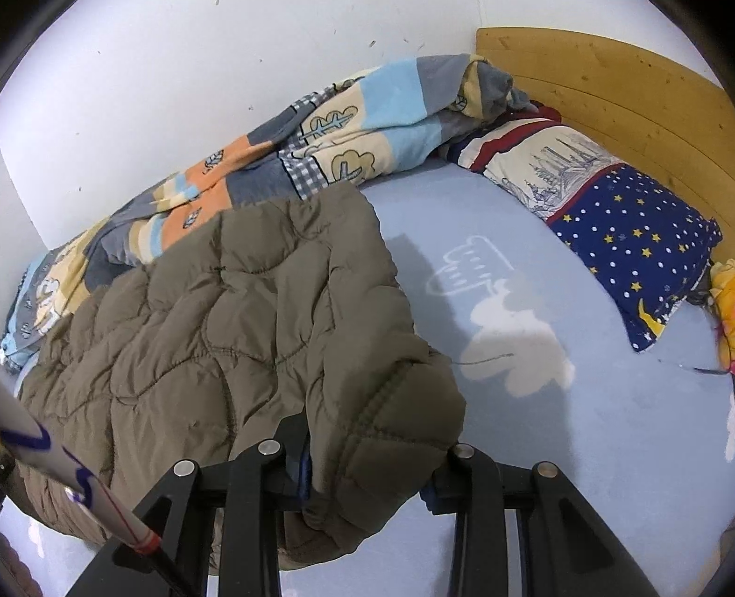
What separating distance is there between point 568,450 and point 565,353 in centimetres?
10.4

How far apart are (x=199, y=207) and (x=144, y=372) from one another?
436 millimetres

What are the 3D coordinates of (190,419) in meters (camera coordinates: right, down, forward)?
(-0.100, 0.067, 0.128)

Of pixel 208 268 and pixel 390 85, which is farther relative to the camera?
pixel 390 85

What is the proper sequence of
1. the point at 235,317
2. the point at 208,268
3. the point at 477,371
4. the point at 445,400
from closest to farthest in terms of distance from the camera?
the point at 445,400, the point at 235,317, the point at 208,268, the point at 477,371

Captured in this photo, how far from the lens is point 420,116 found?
0.459 m

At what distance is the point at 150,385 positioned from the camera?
140 mm

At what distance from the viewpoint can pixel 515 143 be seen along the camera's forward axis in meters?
0.488

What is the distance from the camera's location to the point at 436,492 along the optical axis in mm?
60

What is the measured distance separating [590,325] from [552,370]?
0.306 ft

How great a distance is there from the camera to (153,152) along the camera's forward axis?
0.685 m

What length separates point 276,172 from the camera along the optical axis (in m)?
0.475

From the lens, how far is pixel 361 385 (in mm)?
72

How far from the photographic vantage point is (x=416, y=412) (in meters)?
0.070

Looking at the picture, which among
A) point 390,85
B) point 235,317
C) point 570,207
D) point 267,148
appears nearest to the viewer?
point 235,317

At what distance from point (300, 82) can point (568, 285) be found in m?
0.934

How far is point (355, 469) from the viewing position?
0.065m

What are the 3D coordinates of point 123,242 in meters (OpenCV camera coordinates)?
(-0.518, -0.133, 0.439)

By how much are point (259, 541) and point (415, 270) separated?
1.107ft

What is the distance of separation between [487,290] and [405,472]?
287 millimetres

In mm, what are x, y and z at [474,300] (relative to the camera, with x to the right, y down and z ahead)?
(120, 1, 306)

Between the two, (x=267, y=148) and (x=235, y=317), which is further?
(x=267, y=148)

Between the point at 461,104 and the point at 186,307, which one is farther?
the point at 461,104
